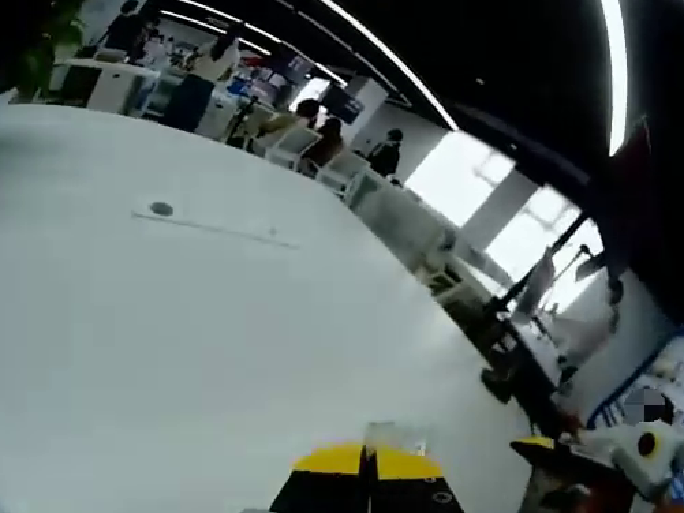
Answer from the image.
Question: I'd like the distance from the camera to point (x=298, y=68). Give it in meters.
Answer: 2.781

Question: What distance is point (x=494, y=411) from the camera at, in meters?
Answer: 0.445

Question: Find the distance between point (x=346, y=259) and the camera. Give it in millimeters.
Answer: 626

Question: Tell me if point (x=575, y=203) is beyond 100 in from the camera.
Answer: yes

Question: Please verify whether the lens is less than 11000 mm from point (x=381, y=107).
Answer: yes

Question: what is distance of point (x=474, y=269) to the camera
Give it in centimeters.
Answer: 239.7

